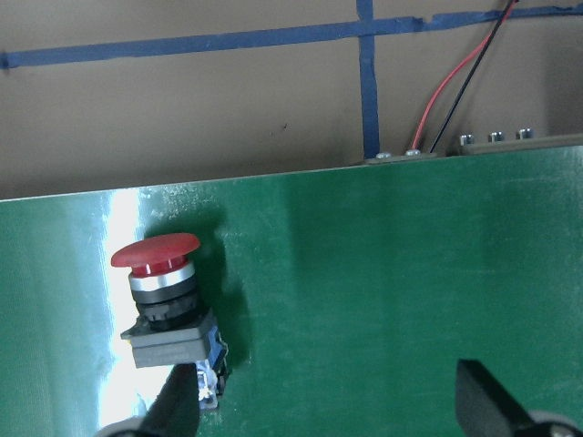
<question>What is the remaining forward travel for the fingers to reach the red button seen at column 157, row 255? [mm] Roughly is fine. Reply in plain English.</question>
<answer>It's 33 millimetres.</answer>
<question>Give the horizontal offset in the image from the fingertips to the red button seen at column 157, row 255. [mm] Roughly is fine. Reply in plain English.</question>
<answer>73 millimetres left to line up with the red button seen at column 157, row 255.</answer>
<question>If I want the jaws centered on the red button seen at column 157, row 255 vertically in the wrist view, how far up or down do I go? [mm] Roughly is fine. Reply in plain English.</question>
<answer>Offset is 39 millimetres up.</answer>
